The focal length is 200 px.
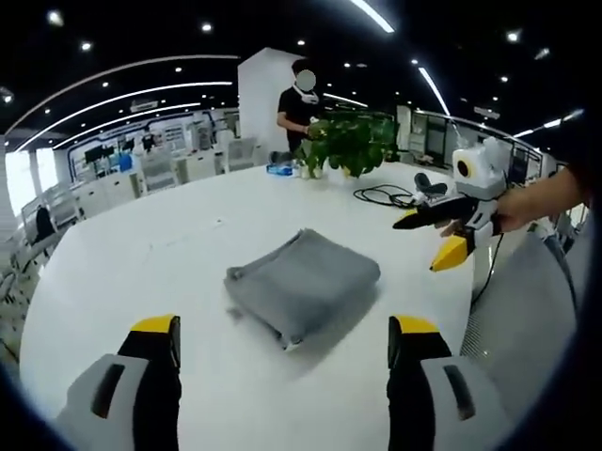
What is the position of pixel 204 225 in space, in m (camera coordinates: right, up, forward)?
(-0.240, 0.008, 0.506)

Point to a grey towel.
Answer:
(301,283)

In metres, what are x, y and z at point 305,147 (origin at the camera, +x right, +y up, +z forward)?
(0.052, 0.342, 0.794)

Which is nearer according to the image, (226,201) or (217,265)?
(217,265)

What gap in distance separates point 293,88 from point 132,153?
274.3 centimetres

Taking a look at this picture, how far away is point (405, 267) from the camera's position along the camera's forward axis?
339 millimetres

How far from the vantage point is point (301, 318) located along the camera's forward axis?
19.6 cm

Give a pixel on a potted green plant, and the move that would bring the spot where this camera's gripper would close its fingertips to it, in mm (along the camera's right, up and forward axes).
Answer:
(348, 142), offset (207, 365, 541)

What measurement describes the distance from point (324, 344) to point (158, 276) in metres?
0.322

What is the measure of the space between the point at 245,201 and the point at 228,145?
2270mm

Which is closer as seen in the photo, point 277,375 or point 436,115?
point 277,375

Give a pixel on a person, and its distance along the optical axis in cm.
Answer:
[301, 109], 144.9 cm

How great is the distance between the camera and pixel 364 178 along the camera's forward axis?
94.0cm

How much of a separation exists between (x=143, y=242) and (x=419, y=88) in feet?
20.125

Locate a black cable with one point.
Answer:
(385, 194)

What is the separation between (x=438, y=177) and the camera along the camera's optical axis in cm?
115.1

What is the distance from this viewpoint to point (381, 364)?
0.593 feet

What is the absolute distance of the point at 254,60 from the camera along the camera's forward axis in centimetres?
280.8

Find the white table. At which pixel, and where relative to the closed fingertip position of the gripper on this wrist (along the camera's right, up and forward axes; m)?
(141, 272), offset (-0.315, -0.042, 0.197)

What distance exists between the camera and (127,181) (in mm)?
1798

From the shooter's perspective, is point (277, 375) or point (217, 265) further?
point (217, 265)

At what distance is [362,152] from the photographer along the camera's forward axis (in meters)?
0.658
